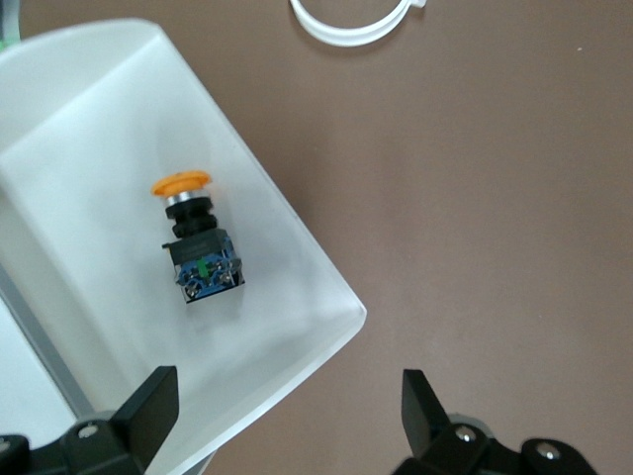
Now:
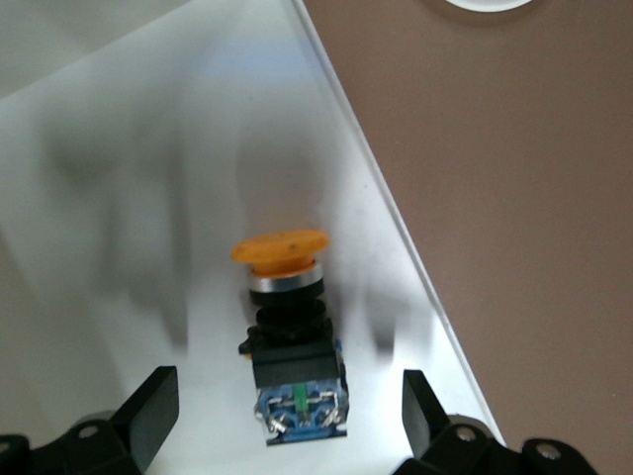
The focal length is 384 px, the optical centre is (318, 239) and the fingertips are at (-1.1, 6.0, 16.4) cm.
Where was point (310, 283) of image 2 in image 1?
[200, 196]
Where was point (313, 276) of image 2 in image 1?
[201, 193]
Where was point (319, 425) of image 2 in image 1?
[217, 284]
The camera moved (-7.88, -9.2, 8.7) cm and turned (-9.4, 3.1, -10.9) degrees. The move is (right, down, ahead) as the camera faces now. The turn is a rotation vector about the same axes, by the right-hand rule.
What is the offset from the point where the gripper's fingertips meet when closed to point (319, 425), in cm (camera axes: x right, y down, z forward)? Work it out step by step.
Same point in image 1: (217, 284)
Lens distortion: small
With the camera's turn undone = (217, 284) rotated by (9.4, -3.1, 10.9) degrees = (194, 199)
Shift in y = 199 − 425 = -226 px
Pixels from centre = 199 − 239 = -40 px
Depth = (focal length × move down − pixels from centre × move ahead) ÷ shift = (384 × (-9.2) − (-40) × 8.7) ÷ (-226) = (-3532.8 − (-348)) ÷ (-226) = -3184.8 ÷ (-226) = 14.1 cm
Right of the camera = (x − centre x) × depth ÷ focal length = (319 − 318) × 14.1 ÷ 384 = 0.0 cm
Down from the camera = (y − centre y) × depth ÷ focal length = (425 − 239) × 14.1 ÷ 384 = 6.8 cm
From the fingertips = (right, down, depth) − fingertips = (0.0, 6.8, 14.1) − (-1.1, 6.0, 16.4) = (1.1, 0.8, -2.3) cm
Between the fingers? yes
